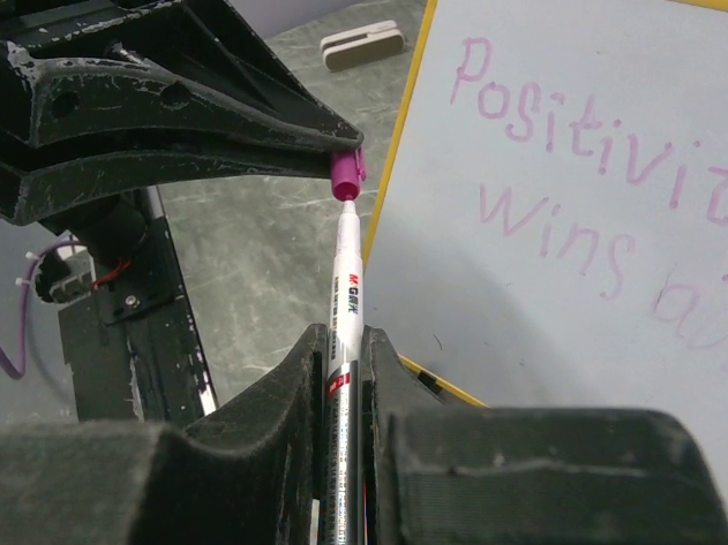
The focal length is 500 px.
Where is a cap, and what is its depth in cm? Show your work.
Position in the image: (346, 175)
Opposite edges: (345, 152), (351, 201)
Apparent size = √((351 − 345)² + (201 − 152)²) = 49 px
Physical size ≈ 2.0 cm
Distance from the camera = focal length × physical size ÷ apparent size = 500 × 2.0 ÷ 49 = 20.4 cm
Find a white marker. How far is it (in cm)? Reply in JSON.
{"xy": [344, 278], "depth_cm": 15.6}
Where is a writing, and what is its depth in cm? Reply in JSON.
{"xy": [606, 151], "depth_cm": 27.7}
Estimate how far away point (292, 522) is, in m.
0.081
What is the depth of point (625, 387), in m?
0.306
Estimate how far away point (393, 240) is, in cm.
37.0
